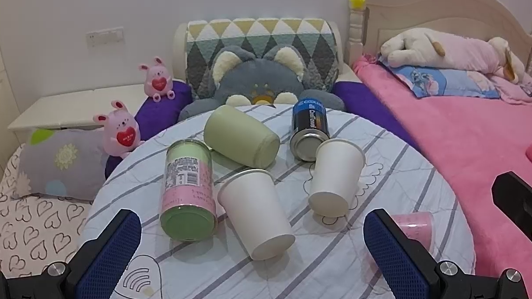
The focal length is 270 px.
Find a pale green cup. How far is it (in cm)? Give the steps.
Location: (241, 139)
Edge pixels: (207, 119), (275, 157)
Size in the image = √((275 − 207)² + (157 − 119)²) = 78 px
True size ≈ 11.8 cm
Distance = focal length × true size / size in the image = 270 × 11.8 / 78 = 40.8 cm
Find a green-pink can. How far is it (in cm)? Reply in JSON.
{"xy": [187, 192], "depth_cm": 28.2}
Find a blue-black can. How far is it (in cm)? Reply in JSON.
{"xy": [309, 130], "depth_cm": 39.0}
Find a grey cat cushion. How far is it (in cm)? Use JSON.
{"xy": [257, 78], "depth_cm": 97.6}
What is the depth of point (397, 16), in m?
1.104
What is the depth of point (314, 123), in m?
0.398
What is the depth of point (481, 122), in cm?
73.9
